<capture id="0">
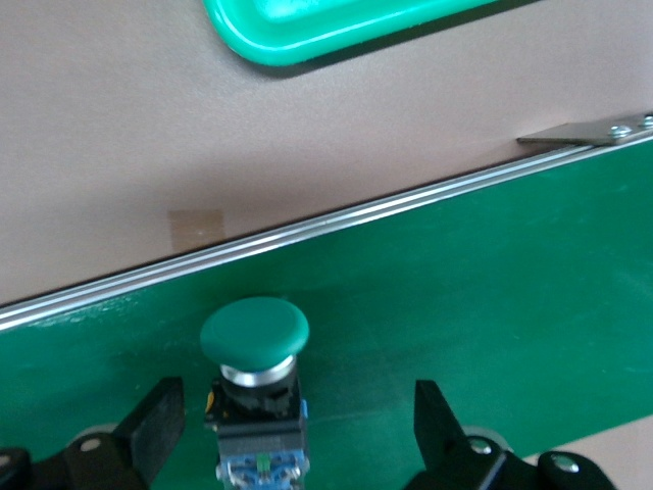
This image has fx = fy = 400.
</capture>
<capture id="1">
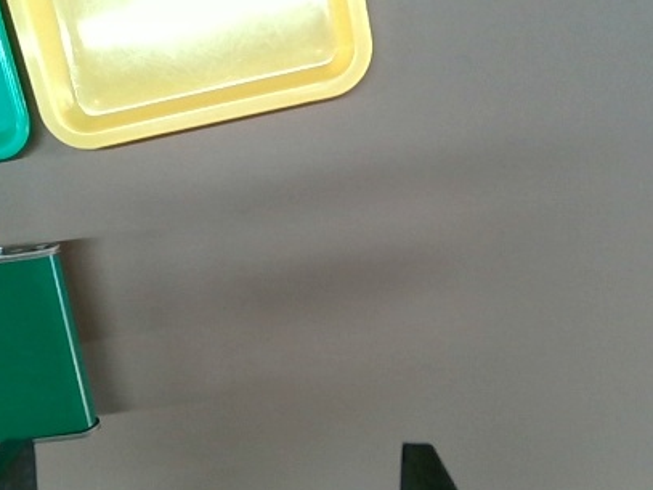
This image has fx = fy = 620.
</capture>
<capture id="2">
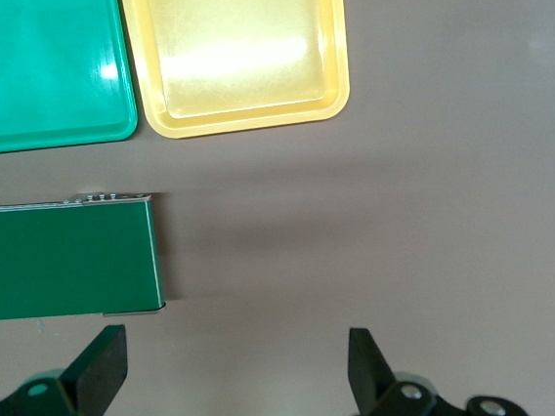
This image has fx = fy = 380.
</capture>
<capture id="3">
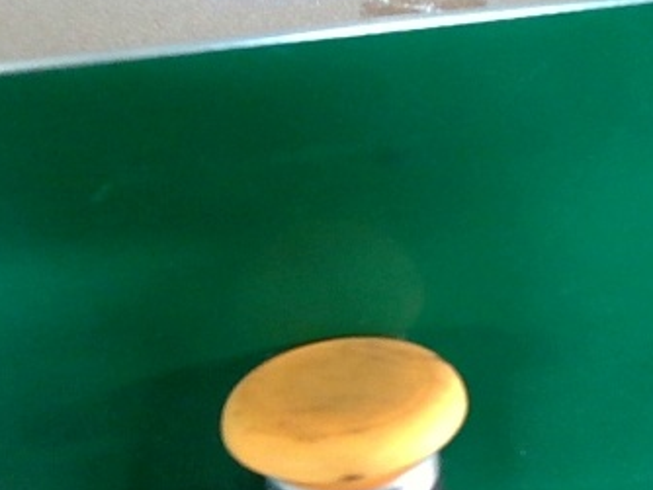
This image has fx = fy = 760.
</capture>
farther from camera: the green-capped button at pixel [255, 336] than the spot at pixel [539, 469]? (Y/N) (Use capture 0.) Y
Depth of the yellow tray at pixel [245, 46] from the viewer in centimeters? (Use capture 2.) 48.6
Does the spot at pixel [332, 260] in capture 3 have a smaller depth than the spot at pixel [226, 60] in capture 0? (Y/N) Y
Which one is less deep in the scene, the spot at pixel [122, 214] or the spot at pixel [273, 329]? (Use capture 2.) spot at pixel [122, 214]
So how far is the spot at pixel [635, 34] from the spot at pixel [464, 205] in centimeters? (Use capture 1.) 18.9
